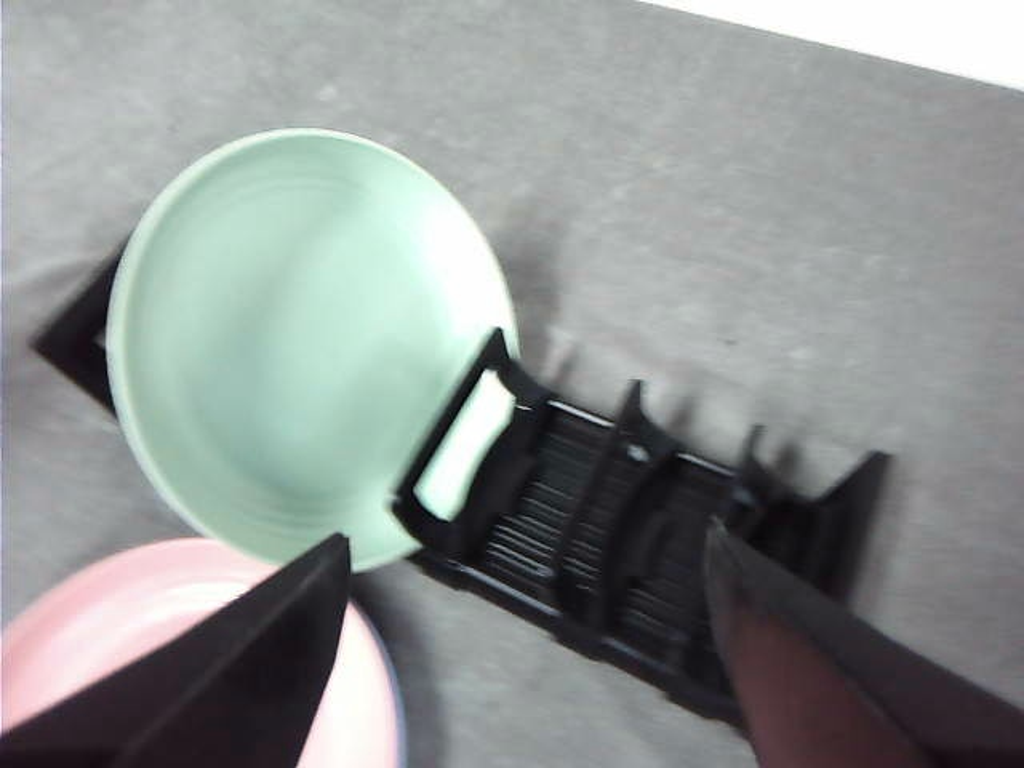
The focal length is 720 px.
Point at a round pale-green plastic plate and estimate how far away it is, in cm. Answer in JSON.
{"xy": [308, 296], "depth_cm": 34.9}
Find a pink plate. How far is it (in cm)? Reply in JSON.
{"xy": [122, 607], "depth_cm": 36.5}
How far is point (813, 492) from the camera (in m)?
0.382
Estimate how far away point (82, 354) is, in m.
0.385
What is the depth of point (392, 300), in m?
0.382
